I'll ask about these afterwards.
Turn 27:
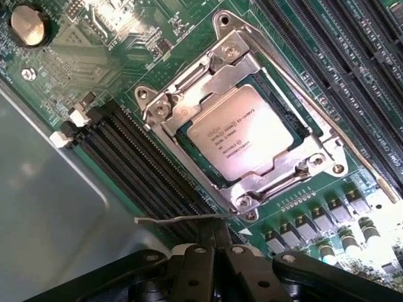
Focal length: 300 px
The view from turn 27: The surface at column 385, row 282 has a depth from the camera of 18.4 centimeters.
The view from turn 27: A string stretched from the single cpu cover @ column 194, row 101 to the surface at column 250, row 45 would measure 3.7 centimeters.
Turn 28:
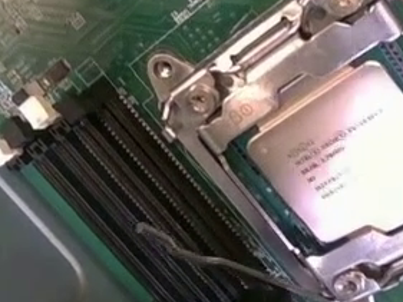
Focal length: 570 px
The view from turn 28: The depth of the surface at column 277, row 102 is 14.3 centimeters.
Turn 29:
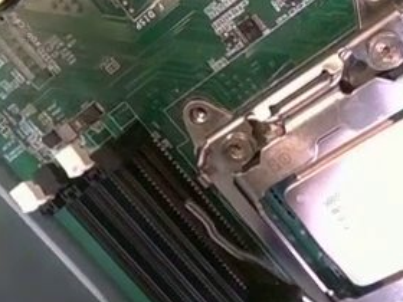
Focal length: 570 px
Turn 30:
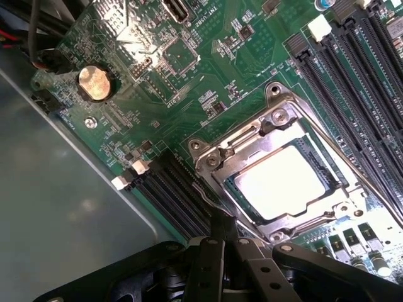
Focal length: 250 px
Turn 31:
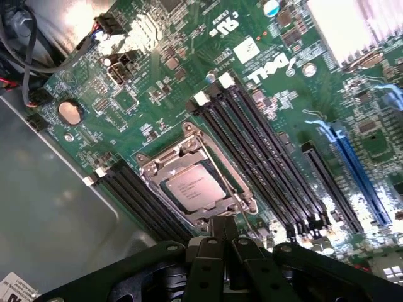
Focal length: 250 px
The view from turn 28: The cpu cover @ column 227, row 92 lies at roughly 14.8 centimeters from the camera.
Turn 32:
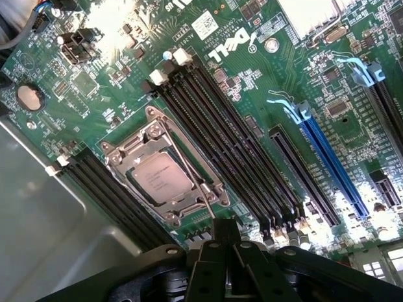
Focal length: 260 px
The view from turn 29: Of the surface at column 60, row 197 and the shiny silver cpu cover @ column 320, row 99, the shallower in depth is the shiny silver cpu cover @ column 320, row 99.
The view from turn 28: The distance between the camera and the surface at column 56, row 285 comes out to 17.4 centimeters.
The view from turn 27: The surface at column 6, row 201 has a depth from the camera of 13.7 centimeters.
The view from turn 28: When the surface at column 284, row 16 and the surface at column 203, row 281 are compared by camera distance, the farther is the surface at column 203, row 281.
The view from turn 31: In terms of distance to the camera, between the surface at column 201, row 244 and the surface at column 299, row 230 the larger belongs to the surface at column 299, row 230.
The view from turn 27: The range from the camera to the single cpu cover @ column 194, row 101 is 14.7 centimeters.
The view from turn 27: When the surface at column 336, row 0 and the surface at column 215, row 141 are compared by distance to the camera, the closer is the surface at column 336, row 0.
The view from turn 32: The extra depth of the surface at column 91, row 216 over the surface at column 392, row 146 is 8.3 centimeters.
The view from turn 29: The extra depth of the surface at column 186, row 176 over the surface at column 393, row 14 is 3.7 centimeters.
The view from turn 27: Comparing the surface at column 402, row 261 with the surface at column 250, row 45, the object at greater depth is the surface at column 402, row 261.
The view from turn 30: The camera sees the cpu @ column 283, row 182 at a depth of 14.4 centimeters.
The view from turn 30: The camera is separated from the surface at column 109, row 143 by 16.4 centimeters.
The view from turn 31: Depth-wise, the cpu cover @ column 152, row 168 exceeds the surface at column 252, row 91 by 4.3 centimeters.
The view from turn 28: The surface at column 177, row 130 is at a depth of 15.7 centimeters.
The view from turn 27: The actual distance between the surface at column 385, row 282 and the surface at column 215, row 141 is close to 13.5 centimeters.
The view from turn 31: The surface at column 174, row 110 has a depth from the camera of 18.9 centimeters.
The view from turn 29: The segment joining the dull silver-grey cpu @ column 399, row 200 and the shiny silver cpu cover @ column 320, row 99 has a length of 3.4 centimeters.
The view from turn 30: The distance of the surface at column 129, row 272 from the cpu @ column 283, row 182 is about 9.7 centimeters.
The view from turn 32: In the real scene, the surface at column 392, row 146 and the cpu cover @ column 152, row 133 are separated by 16.2 centimeters, point to point.
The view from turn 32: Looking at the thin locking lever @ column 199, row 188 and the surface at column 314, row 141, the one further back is the thin locking lever @ column 199, row 188.
